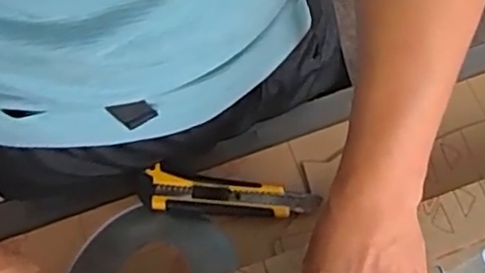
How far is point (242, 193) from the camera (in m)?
0.553
